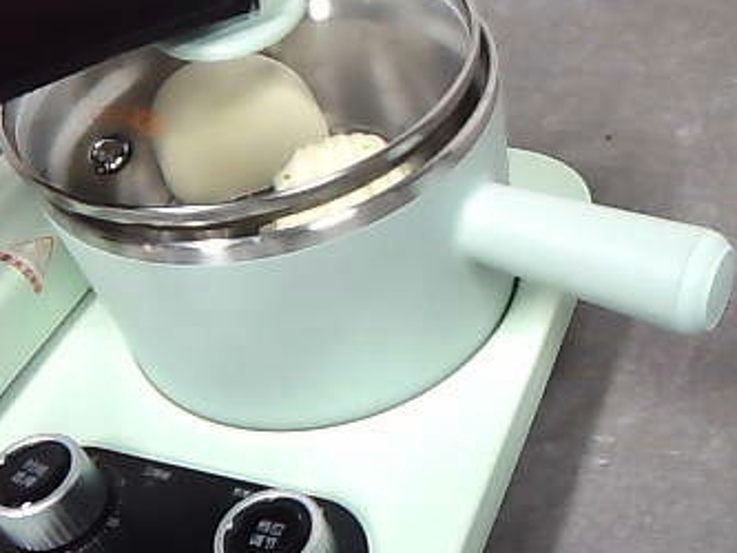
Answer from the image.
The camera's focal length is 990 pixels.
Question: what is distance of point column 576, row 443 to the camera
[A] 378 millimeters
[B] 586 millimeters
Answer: A

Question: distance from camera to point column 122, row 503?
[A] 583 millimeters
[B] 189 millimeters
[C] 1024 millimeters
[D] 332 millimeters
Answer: D

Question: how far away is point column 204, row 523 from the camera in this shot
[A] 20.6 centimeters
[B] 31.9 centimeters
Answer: B

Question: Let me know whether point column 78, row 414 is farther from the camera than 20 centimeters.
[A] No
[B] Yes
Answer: B

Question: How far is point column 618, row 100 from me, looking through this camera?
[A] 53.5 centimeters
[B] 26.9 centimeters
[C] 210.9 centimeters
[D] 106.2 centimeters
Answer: A

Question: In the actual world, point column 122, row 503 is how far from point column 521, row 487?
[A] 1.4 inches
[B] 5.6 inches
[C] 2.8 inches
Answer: B

